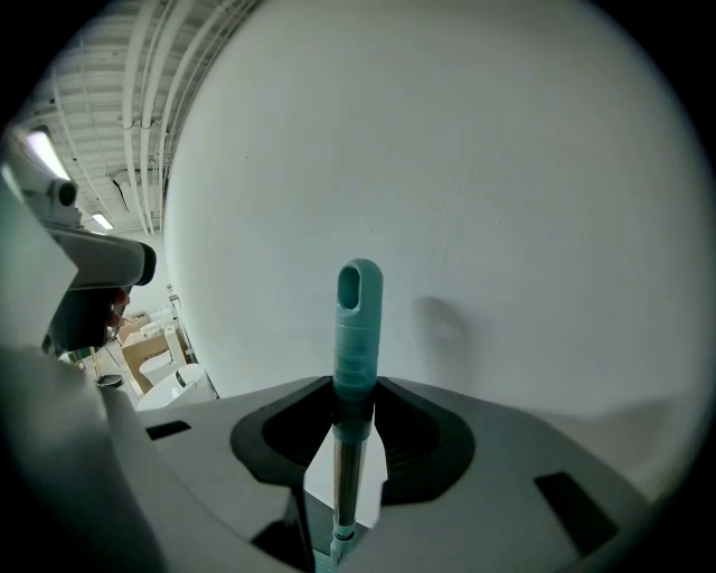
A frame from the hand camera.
1. Give me the depth of the surface at (x=441, y=210).
a) 79 mm b) 140 mm
a
2. Which sits in front relative to the camera, the surface at (x=272, y=210) or the surface at (x=397, y=216)?
a) the surface at (x=272, y=210) b) the surface at (x=397, y=216)
b
3. Depth check: is the surface at (x=468, y=282) in front of the surface at (x=331, y=200) from the camera's point of view?
a) No b) Yes
b
4. Is the surface at (x=370, y=177) in excess of 40 mm from the lens?
a) Yes b) No
a
5. Less than 400 mm between the lens and the surface at (x=251, y=318)?
a) Yes b) No
a
6. Find the real distance, not the image one, between the surface at (x=468, y=282) and the surface at (x=251, y=318).
a) 252 mm b) 721 mm c) 426 mm
a
7. Distance between the surface at (x=397, y=216) and the surface at (x=441, y=210) please
24 mm
